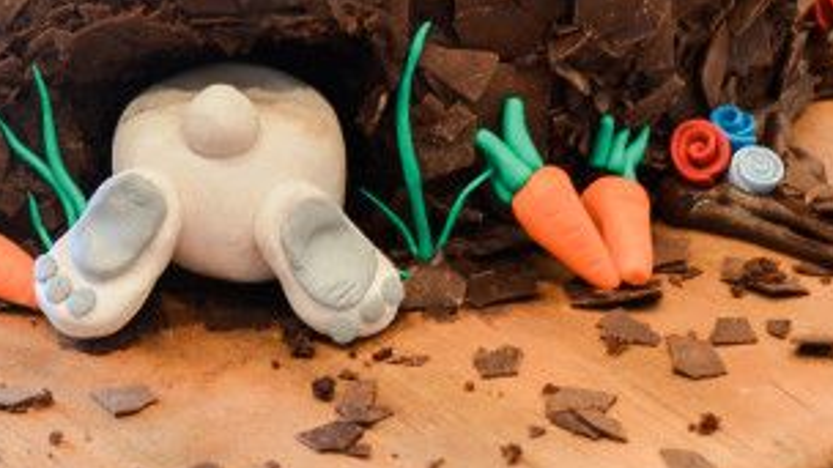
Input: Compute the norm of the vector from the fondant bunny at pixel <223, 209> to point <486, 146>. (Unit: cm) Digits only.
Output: 6.6
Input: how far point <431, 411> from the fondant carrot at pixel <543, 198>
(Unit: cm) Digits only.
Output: 6.7
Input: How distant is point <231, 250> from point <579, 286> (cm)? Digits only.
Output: 7.9
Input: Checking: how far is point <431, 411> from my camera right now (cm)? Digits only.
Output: 89.7
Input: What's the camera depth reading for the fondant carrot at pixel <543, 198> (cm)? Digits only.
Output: 94.6
